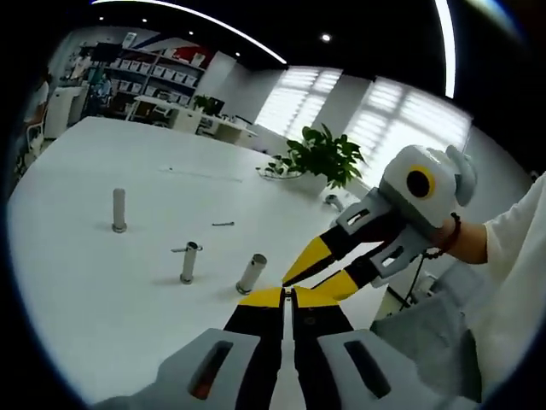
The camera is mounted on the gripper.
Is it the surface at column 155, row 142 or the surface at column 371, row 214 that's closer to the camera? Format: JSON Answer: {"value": "surface at column 371, row 214"}
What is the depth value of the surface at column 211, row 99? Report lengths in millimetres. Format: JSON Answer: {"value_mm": 2827}
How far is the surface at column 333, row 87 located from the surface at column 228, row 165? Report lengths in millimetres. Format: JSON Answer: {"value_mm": 3091}
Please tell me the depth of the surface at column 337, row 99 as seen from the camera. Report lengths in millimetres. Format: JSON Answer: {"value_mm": 2677}
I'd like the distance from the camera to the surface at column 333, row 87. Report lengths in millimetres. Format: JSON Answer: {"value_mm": 2719}
